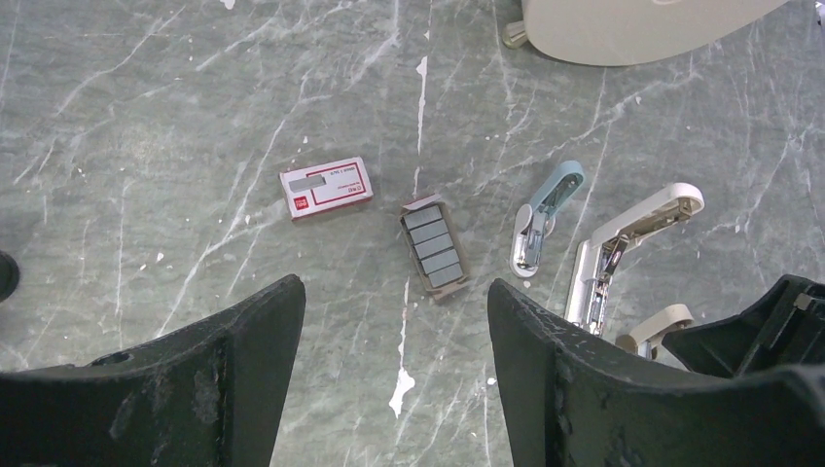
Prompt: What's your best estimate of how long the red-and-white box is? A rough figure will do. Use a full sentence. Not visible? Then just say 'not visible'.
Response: The length of the red-and-white box is about 7 centimeters.

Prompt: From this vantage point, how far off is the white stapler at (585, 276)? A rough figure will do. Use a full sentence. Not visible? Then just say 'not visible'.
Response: Measured from the camera, the white stapler at (585, 276) is 40 centimeters away.

